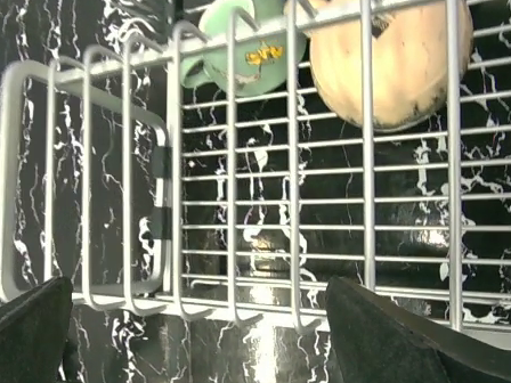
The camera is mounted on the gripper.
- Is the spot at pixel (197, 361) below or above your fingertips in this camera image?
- In the camera image, the spot at pixel (197, 361) is below the fingertips.
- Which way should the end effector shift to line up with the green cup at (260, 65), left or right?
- To grasp the green cup at (260, 65), the jaws have to slide right.
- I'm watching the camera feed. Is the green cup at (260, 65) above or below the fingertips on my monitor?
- The green cup at (260, 65) appears above the fingertips in the image.
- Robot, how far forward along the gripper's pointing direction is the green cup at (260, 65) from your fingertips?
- For the fingertips to be even with the green cup at (260, 65), the arm must advance 0.26m.
